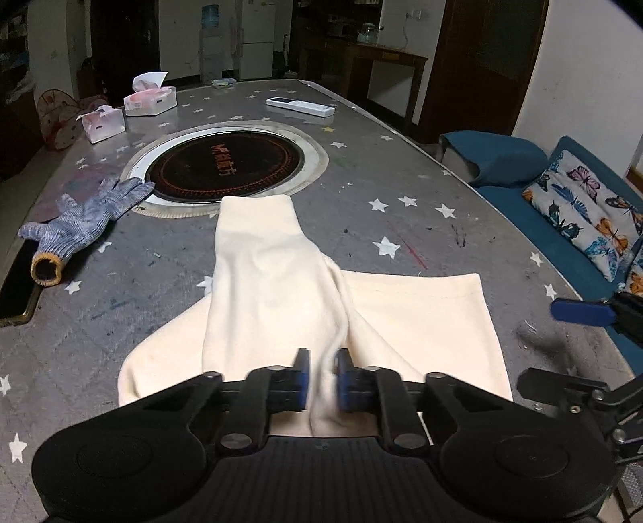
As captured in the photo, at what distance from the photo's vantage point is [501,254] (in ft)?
1.018

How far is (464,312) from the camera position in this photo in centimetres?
22.8

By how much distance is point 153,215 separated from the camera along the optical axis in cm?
29.2

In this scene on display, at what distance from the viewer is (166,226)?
0.280 meters

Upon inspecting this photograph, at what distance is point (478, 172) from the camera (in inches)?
39.17

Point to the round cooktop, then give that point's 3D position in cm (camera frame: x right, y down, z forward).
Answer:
[225,161], at (-14.3, -17.6, 39.0)

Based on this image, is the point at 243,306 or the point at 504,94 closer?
the point at 243,306

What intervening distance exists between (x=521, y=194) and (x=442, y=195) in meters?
1.101

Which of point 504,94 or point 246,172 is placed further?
point 504,94

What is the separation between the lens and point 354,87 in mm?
2640

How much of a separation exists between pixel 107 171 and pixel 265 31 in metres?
4.291

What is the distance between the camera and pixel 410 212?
0.338 metres

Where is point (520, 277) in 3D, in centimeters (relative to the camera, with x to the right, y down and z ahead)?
(22.0, -0.7, 28.7)

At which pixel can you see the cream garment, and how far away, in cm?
[281, 281], 19.2 cm

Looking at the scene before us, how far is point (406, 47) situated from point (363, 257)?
8.769 feet

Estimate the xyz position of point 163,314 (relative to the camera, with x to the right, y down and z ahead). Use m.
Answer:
(-0.126, 0.024, 0.211)

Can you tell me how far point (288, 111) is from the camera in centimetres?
56.1

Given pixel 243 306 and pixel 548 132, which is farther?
pixel 548 132

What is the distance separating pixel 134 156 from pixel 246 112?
0.262m
